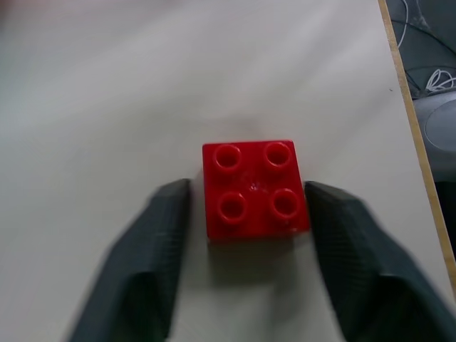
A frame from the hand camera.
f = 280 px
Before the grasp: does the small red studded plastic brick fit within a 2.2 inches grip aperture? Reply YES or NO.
YES
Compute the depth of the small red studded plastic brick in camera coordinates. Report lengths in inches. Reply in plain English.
About 4 inches from the camera.
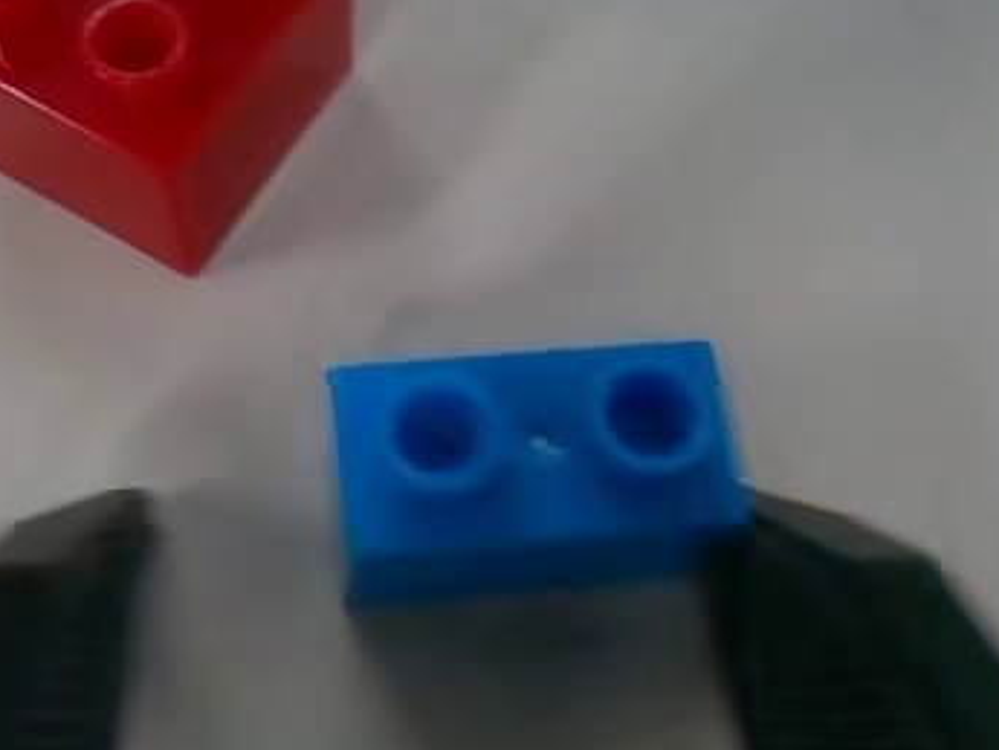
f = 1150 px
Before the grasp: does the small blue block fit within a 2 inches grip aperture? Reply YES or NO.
YES
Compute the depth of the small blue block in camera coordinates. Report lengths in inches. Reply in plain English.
About 4 inches from the camera.
